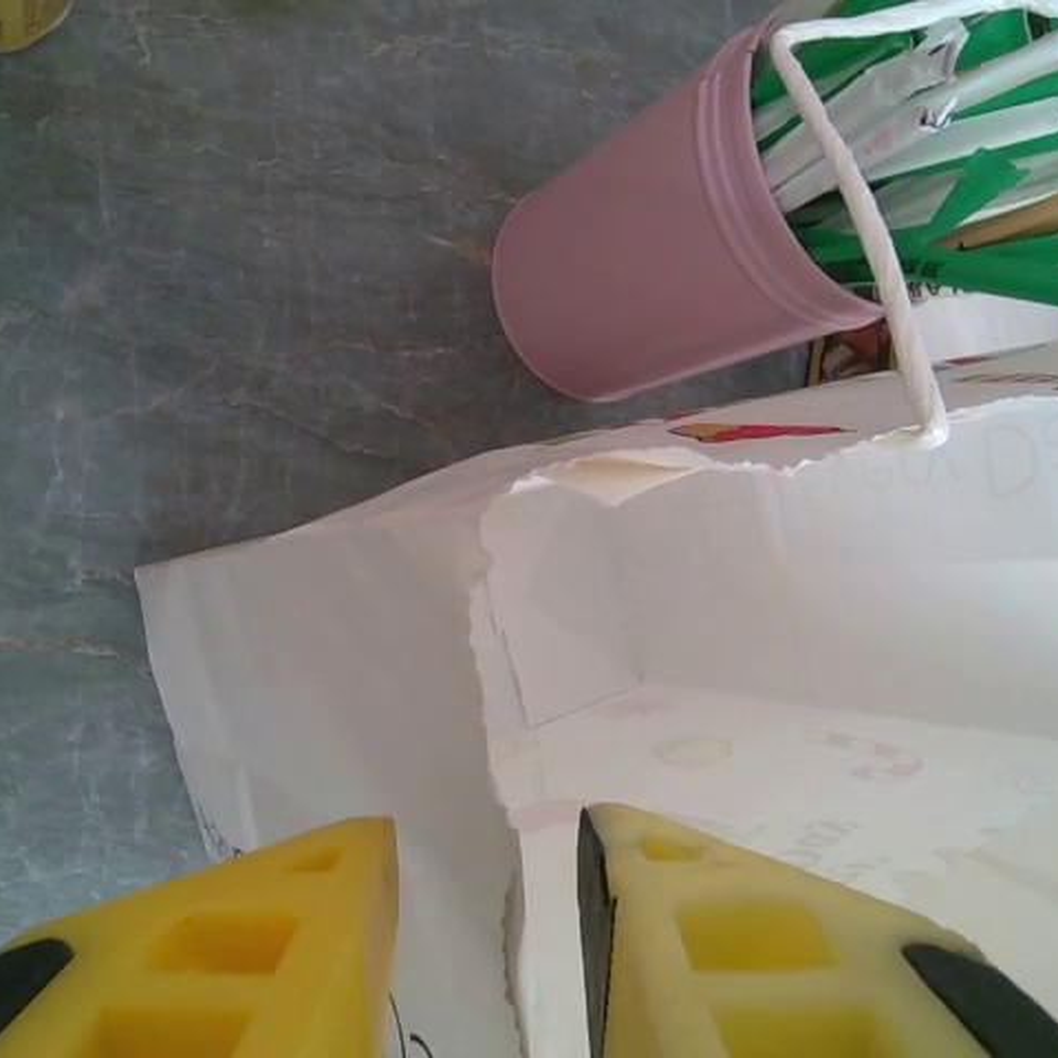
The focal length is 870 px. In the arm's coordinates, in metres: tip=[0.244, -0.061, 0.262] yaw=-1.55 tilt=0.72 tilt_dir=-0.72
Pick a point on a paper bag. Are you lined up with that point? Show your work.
Paper bag: at (554, 644)
Going straight down, the gripper lands at: (137, 667)
Error right in the image ≈ 0.146 m
Error up in the image ≈ 0.004 m
Image right, in the arm's axes = (cos(yaw), sin(yaw)) = (cos(-1.55), sin(-1.55)) = (0.021, -1.000)
Image up, in the arm's axes = (-sin(yaw), cos(yaw)) = (1.000, 0.021)
Move = error right × image right + error up × image up = 0.146 × (0.021, -1.000) + 0.004 × (1.000, 0.021) = (0.007, -0.146) m
New position = tip + move = (0.244, -0.061) + (0.007, -0.146) = (0.251, -0.207) m
Length of the move = √(0.007² + (-0.146)²) = 0.146 m
Lined up (within 0.02 m)? 0.146 ≥ 0.02, so no
